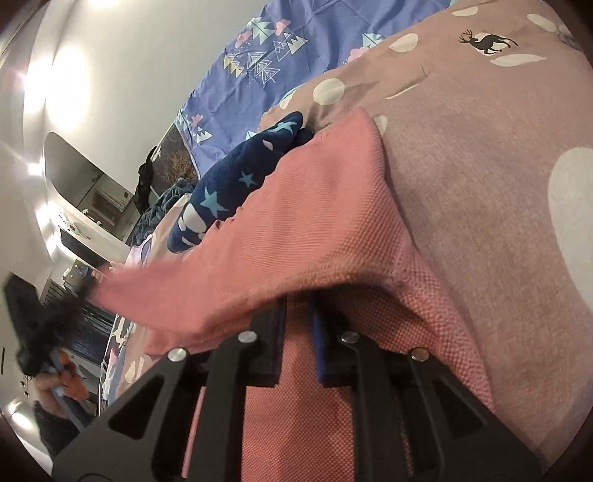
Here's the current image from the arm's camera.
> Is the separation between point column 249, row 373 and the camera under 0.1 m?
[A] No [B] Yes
[B]
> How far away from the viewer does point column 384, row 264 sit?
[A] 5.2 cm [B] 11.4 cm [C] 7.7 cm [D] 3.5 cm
[C]
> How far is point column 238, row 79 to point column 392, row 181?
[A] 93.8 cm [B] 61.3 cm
[A]
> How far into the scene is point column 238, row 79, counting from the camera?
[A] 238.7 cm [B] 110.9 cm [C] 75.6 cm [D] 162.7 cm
[C]
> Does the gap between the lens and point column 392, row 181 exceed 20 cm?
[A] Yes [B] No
[B]
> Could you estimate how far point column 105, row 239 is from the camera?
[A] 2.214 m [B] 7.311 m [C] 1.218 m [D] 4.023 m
[A]
